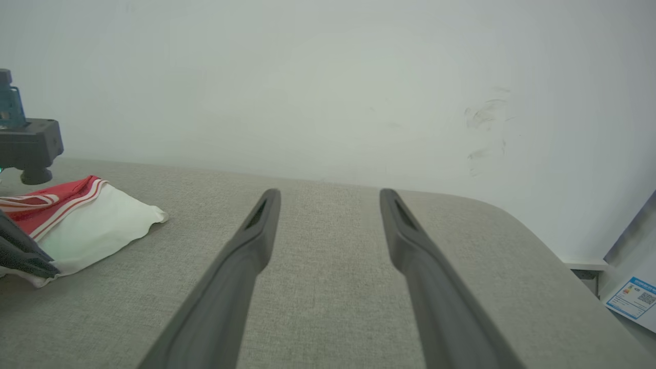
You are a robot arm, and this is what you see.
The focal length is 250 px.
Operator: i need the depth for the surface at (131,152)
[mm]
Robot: ~603 mm.
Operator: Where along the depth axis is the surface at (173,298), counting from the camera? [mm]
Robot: ~202 mm.
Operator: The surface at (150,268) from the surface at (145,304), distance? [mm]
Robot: ~38 mm.
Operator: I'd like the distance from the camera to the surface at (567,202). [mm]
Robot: ~637 mm.
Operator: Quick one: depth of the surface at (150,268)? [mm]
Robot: ~225 mm.
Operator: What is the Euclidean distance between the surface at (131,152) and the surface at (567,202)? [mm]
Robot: ~1126 mm.
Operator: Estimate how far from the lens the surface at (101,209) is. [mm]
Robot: ~282 mm.
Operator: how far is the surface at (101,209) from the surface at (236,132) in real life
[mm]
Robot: ~327 mm.
